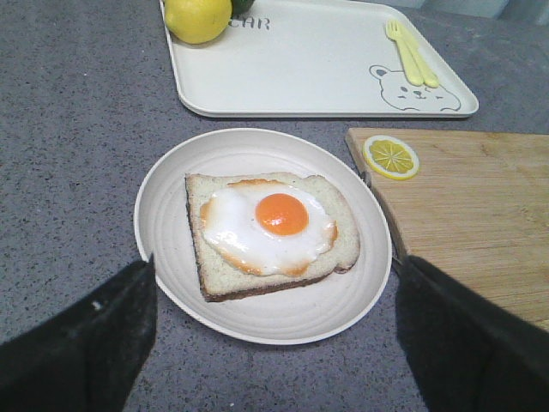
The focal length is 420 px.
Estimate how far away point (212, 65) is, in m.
0.483
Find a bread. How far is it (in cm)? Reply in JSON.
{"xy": [224, 282], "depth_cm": 29.0}
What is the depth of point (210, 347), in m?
0.277
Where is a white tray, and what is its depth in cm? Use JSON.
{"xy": [294, 57], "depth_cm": 54.5}
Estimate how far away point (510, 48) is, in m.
0.728
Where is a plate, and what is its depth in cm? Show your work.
Location: (300, 315)
Endpoints: (145, 177), (380, 295)
Span in the image = sqrt((380 - 145)**2 + (295 - 177)**2) = 263 px
Physical span ~ 19.5 cm
Distance from the camera = focal length * physical span / span in the image = 420 * 19.5 / 263 = 31.1 cm
